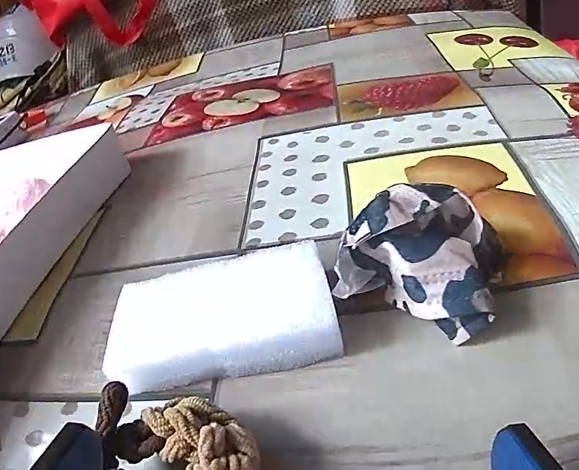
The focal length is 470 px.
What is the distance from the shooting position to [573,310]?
155 mm

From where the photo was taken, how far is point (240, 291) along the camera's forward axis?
0.177m

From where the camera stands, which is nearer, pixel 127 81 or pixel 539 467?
pixel 539 467

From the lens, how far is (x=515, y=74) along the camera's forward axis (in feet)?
1.120

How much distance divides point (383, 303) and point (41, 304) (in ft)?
0.601

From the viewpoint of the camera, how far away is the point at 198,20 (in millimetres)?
665

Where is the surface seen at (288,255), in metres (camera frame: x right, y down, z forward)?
(0.000, 0.008, 0.188)

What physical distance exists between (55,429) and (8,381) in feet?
0.167

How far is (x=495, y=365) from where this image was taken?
0.481 feet

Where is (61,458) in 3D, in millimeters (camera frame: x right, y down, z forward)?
(-50, 47, 85)

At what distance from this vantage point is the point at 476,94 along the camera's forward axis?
1.040ft

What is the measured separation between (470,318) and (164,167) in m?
0.248

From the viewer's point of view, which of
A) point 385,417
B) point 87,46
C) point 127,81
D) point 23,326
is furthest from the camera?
point 87,46

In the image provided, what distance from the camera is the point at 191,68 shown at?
21.24 inches

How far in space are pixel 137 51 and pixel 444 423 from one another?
0.733 m

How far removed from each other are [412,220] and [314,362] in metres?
0.062

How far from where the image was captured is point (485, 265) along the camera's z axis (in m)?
0.165

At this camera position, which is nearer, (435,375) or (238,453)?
(238,453)

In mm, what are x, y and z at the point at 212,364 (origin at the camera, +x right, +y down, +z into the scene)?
(-28, 46, 160)

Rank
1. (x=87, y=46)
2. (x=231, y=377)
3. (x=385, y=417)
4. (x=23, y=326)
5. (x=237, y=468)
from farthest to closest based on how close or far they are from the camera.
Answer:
(x=87, y=46)
(x=23, y=326)
(x=231, y=377)
(x=385, y=417)
(x=237, y=468)

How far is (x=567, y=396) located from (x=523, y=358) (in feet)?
0.071

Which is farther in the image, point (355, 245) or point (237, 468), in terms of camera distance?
point (355, 245)

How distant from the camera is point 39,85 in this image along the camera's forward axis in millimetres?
776
